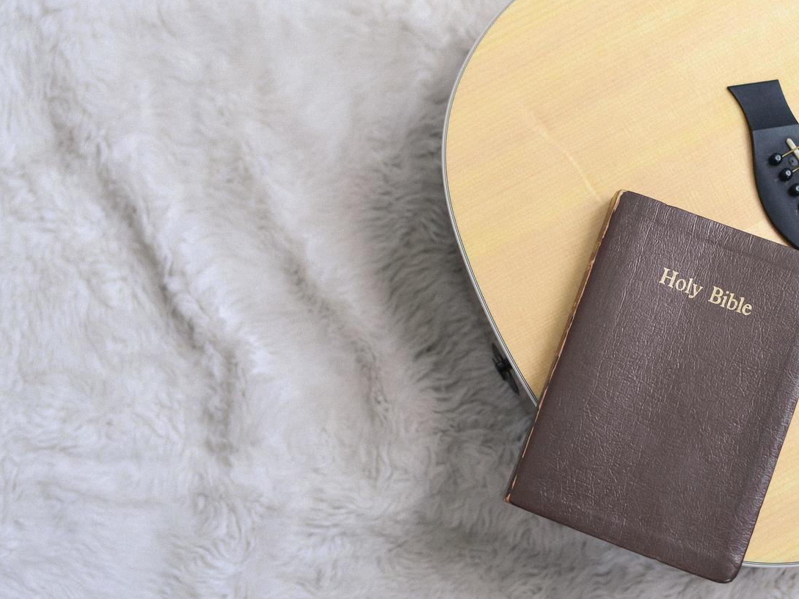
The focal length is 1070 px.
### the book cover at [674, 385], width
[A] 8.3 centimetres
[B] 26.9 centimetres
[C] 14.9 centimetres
C

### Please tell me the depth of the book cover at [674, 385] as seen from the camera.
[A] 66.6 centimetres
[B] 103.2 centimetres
A

